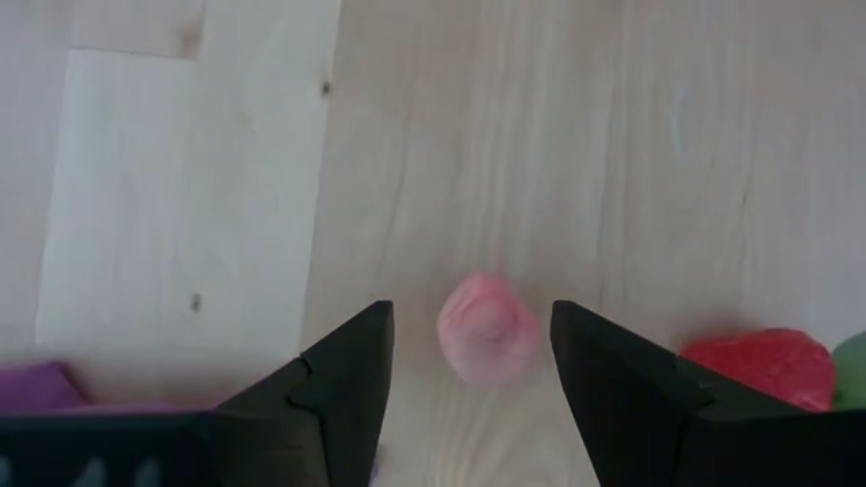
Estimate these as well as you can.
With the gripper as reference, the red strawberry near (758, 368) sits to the right.
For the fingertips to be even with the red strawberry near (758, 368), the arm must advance 0.5 cm.
